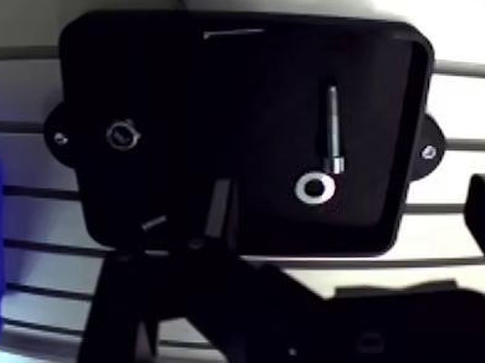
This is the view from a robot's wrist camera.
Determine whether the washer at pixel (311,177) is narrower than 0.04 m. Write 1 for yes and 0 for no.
1

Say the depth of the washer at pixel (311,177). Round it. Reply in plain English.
Looks like 0.28 m.

